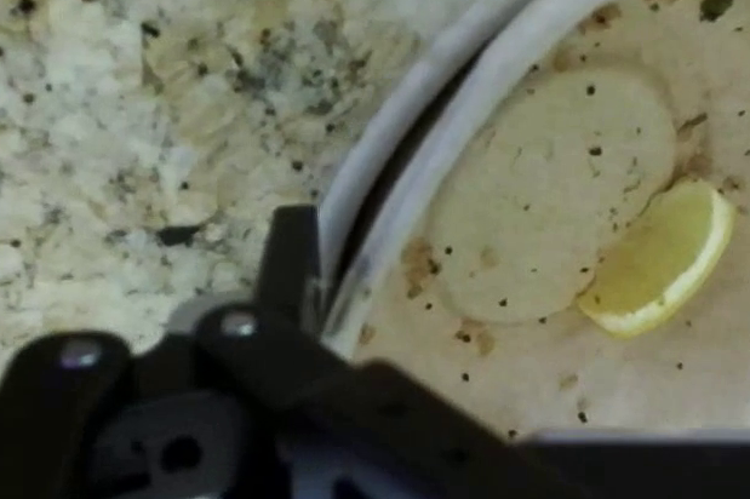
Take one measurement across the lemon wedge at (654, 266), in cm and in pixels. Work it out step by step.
Physical span: about 5.6 cm
Endpoints: (596, 325), (725, 196)
Apparent span = sqrt((725 - 596)^2 + (325 - 196)^2) = 182 px
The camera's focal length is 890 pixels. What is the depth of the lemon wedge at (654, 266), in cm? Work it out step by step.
Depth = focal length * physical span / apparent span = 890 * 5.6 / 182 = 27.4 cm
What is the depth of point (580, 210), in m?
0.269
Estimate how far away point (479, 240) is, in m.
0.259
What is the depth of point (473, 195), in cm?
25.0
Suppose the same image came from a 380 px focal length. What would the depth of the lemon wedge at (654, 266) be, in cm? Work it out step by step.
Depth = focal length * physical span / apparent span = 380 * 5.6 / 182 = 11.7 cm
